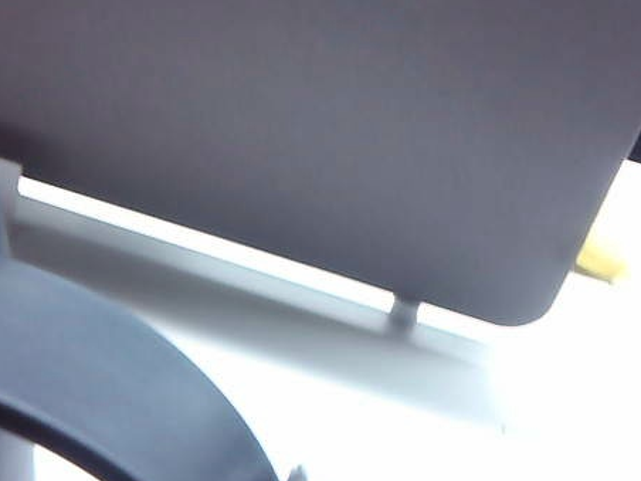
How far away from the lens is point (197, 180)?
51.2 centimetres

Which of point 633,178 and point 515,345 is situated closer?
point 515,345

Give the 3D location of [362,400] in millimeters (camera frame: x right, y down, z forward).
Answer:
(28, 108, 437)

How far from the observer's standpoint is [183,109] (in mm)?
488

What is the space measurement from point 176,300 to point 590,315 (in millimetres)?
383

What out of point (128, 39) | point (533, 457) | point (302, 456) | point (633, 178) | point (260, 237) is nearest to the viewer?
point (302, 456)

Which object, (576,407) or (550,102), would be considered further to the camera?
(576,407)

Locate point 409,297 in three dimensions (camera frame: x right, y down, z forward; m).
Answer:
(0.070, 0.045, 0.513)

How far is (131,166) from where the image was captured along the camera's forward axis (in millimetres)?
520

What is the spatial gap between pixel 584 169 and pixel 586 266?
27.4 centimetres

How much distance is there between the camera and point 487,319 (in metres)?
0.506

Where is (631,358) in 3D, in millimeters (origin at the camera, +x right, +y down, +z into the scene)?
(266, 100, 556)

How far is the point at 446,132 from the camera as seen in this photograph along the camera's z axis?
0.450 metres

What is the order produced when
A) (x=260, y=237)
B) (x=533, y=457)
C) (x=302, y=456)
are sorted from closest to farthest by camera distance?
(x=302, y=456) < (x=533, y=457) < (x=260, y=237)

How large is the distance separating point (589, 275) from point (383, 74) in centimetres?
37.6

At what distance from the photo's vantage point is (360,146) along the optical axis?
0.468m

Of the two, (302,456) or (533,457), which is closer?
(302,456)

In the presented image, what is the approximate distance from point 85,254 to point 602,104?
1.324ft

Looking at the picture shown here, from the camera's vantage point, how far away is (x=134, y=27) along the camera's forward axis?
0.469m

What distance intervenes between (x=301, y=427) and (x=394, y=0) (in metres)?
0.281

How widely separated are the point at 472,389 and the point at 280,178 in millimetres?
212

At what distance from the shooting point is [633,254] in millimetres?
770

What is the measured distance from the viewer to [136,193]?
1.742 feet
